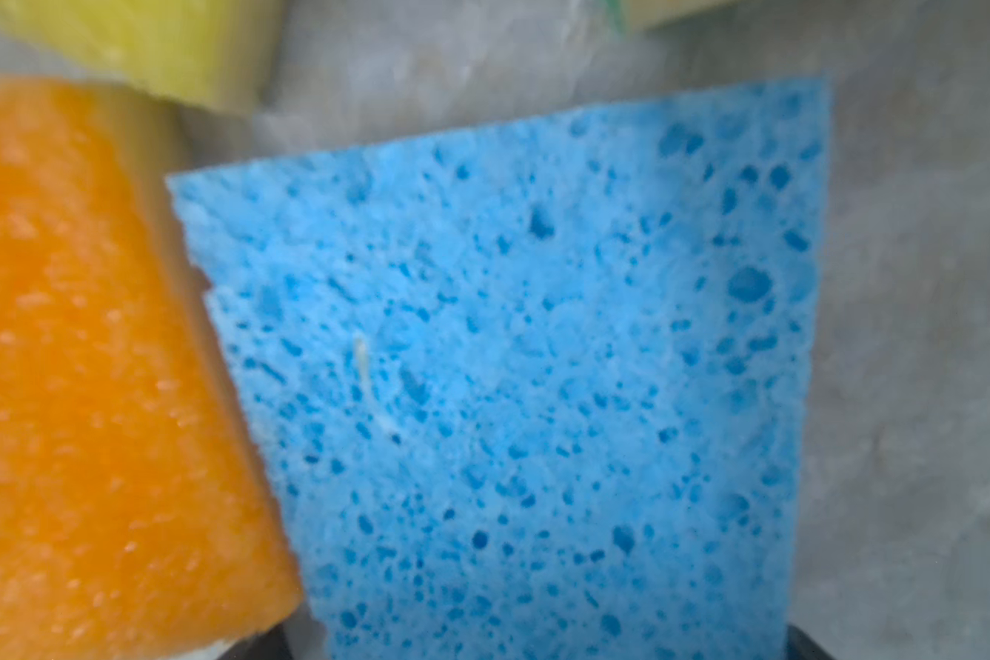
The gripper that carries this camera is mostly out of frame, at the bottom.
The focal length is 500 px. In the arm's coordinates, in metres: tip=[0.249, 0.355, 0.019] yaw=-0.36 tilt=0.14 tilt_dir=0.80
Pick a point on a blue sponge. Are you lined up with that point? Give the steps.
Blue sponge: pixel (513, 311)
Spot straight below the gripper: (517, 654)
Gap right in the image: about -0.002 m
Gap up in the image: about 0.064 m
Image right, in the arm's axes = (cos(yaw), sin(yaw)) = (cos(-0.36), sin(-0.36)) = (0.936, -0.352)
Image up, in the arm's axes = (-sin(yaw), cos(yaw)) = (0.352, 0.936)
Move = gap right * image right + gap up * image up = -0.002 * (0.936, -0.352) + 0.064 * (0.352, 0.936) = (0.021, 0.061) m
Goal = tip + move = (0.249, 0.355) + (0.021, 0.061) = (0.270, 0.416) m
Length of the move = sqrt(0.021^2 + 0.061^2) = 0.065 m
Lined up (within 0.02 m)? 0.065 >= 0.02, so no
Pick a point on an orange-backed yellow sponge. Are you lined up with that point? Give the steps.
Orange-backed yellow sponge: pixel (69, 537)
Spot straight below the gripper: (517, 654)
Gap right in the image: about -0.058 m
Gap up in the image: about 0.039 m
Image right, in the arm's axes = (cos(yaw), sin(yaw)) = (cos(-0.36), sin(-0.36)) = (0.936, -0.352)
Image up, in the arm's axes = (-sin(yaw), cos(yaw)) = (0.352, 0.936)
Move = gap right * image right + gap up * image up = -0.058 * (0.936, -0.352) + 0.039 * (0.352, 0.936) = (-0.041, 0.057) m
Goal = tip + move = (0.249, 0.355) + (-0.041, 0.057) = (0.208, 0.412) m
Length of the move = sqrt((-0.041)^2 + 0.057^2) = 0.070 m
Lined up (within 0.02 m)? 0.070 >= 0.02, so no
